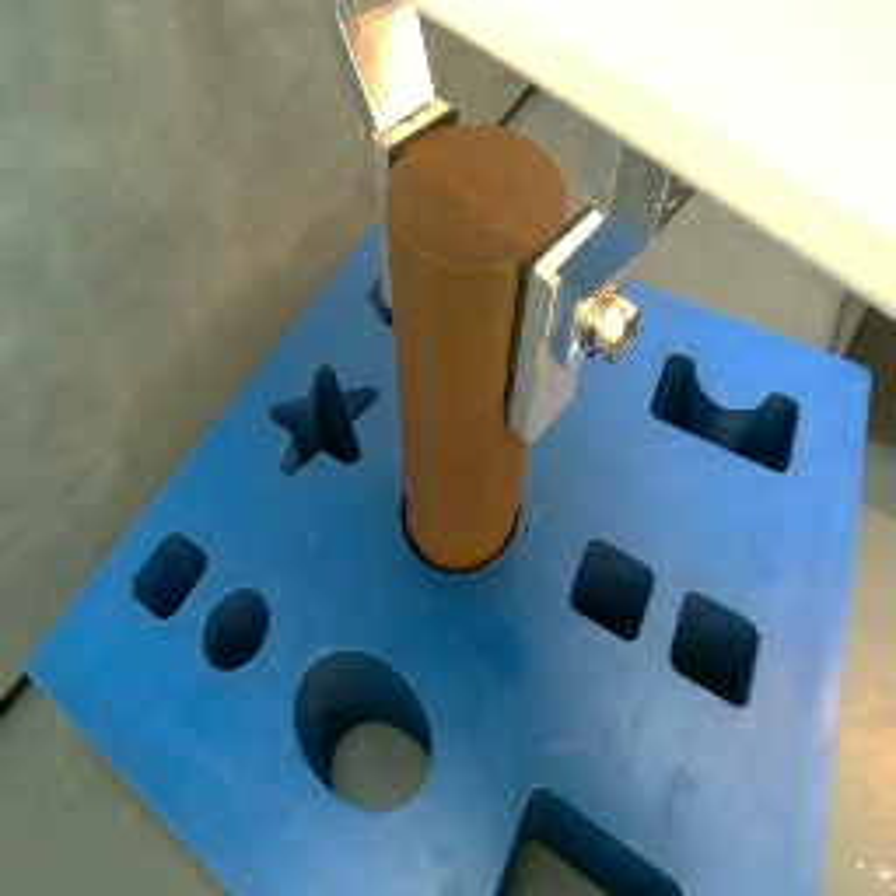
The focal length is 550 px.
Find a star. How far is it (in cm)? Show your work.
Location: (323, 421)
Opposite edges: (279, 425), (362, 410)
Apparent span = √((362 - 279)² + (425 - 410)²) = 84 px
Real span ≈ 3.6 cm
Depth = focal length · real span / apparent span = 550 · 3.6 / 84 = 23.6 cm
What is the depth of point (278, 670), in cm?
17.5
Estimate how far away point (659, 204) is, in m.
0.10
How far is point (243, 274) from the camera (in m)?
0.30
